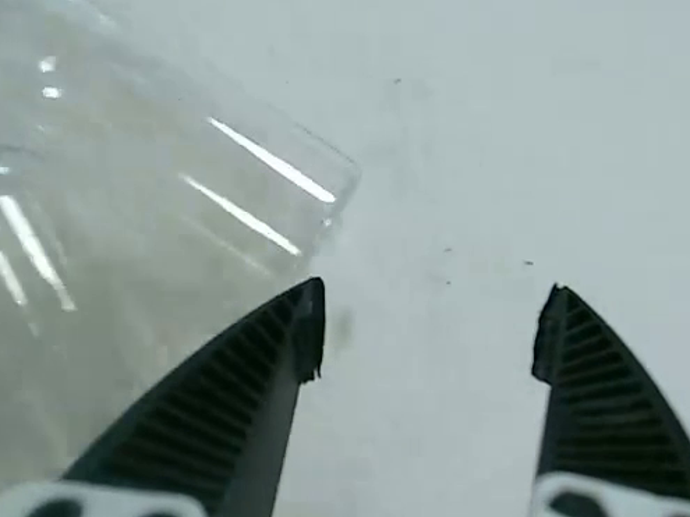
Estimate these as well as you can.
The camera sees the spot at (418, 353) at a depth of 20.0 cm.
The image puts the spot at (467, 378) at a depth of 20.2 cm.
Between the spot at (38, 208) and the spot at (403, 84), the one closer to the camera is the spot at (38, 208).
The distance between the lens and the spot at (149, 163) is 18.7 cm.
The image puts the spot at (27, 140) at a depth of 17.9 cm.
The vector from the spot at (149, 163) to the spot at (467, 378) has a length of 11.8 cm.
From where the picture was taken, the spot at (186, 266) is about 18.6 cm away.
